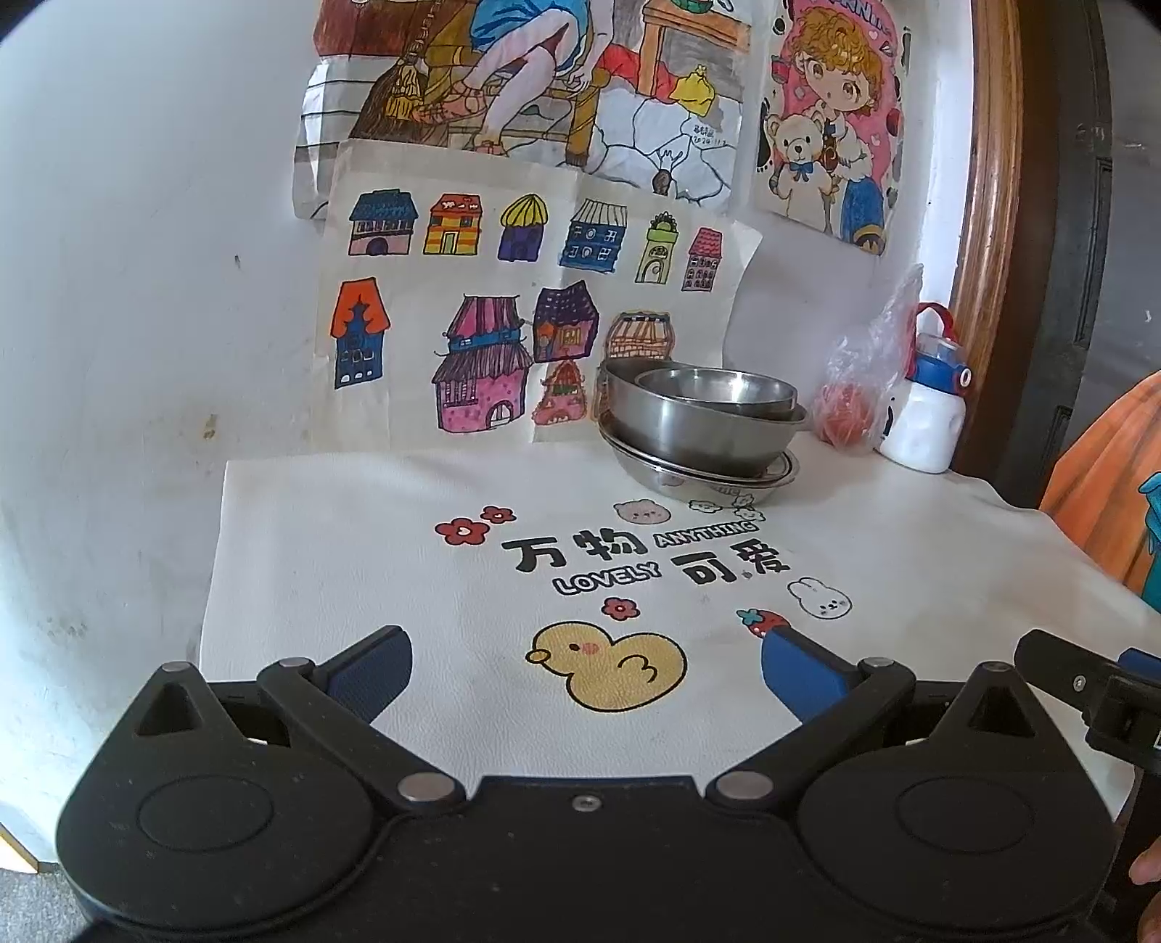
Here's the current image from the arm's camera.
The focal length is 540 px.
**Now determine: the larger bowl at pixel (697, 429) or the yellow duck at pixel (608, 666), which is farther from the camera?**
the larger bowl

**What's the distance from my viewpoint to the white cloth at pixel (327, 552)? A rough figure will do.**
approx. 28 cm

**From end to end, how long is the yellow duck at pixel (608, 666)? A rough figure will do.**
approx. 7 cm

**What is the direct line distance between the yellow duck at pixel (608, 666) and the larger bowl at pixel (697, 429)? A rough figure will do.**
approx. 19 cm

